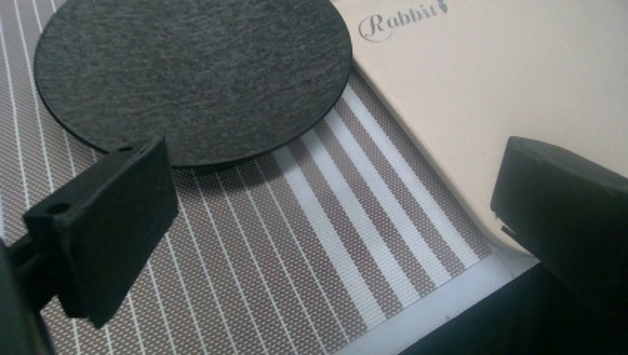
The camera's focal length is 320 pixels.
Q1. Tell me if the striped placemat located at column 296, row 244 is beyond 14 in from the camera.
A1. no

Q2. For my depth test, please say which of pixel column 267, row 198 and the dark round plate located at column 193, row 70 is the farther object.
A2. dark round plate located at column 193, row 70

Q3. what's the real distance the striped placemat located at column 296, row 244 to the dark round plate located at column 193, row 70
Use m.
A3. 0.143

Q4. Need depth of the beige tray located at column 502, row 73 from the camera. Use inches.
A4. 10.3

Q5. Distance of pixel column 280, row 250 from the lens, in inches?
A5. 7.1

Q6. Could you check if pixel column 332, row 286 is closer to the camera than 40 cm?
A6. yes

